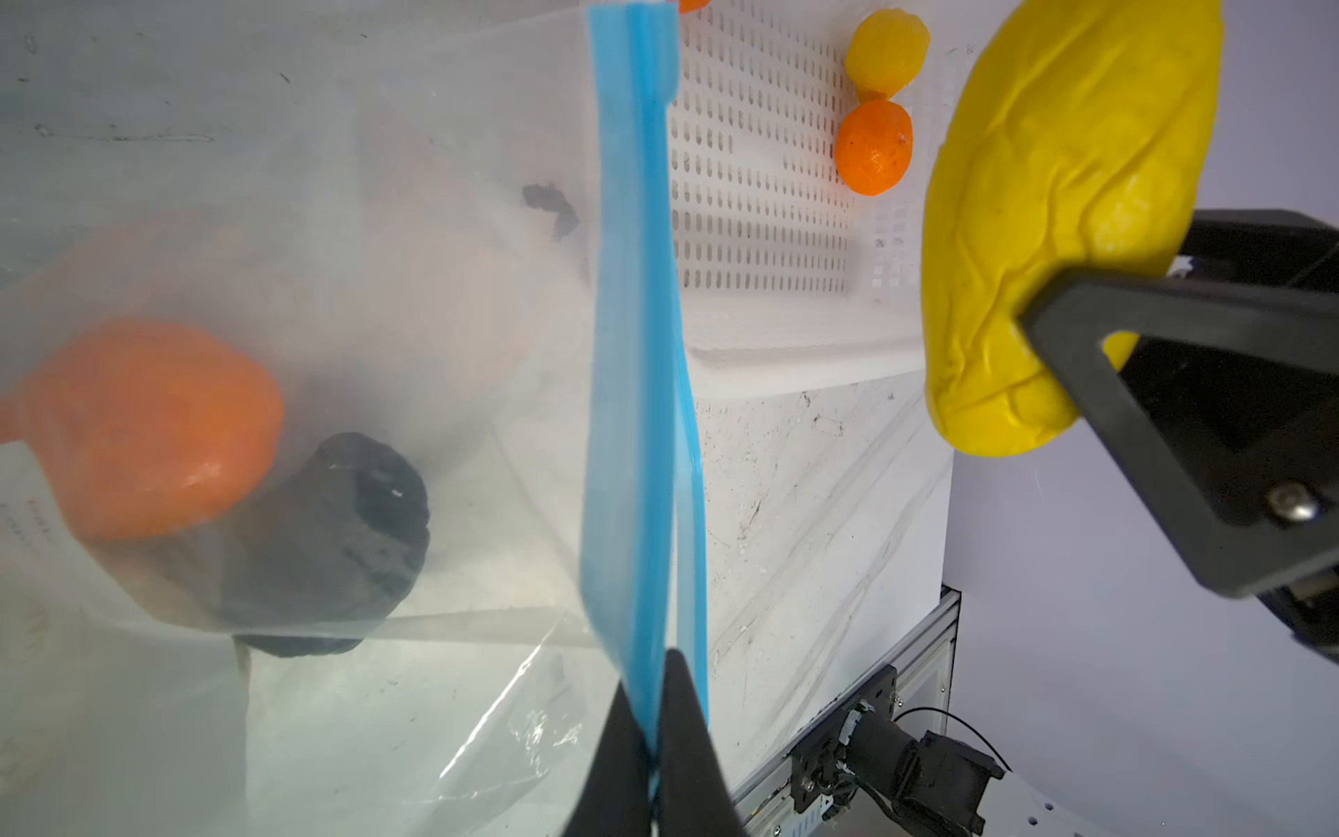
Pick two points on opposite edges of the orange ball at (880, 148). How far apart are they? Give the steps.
Physical span ≈ 5.5 cm
Edge pixels: (836, 141), (911, 154)
Span in the image = sqrt((911 - 836)^2 + (154 - 141)^2) = 76 px
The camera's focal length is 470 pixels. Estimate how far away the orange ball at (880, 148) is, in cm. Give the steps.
Distance from the camera = focal length * physical span / span in the image = 470 * 5.5 / 76 = 34.0 cm
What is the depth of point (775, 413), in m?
0.379
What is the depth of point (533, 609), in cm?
26.4
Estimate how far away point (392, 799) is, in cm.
23.0
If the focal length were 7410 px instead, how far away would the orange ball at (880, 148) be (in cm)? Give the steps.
Distance from the camera = focal length * physical span / span in the image = 7410 * 5.5 / 76 = 536.2 cm
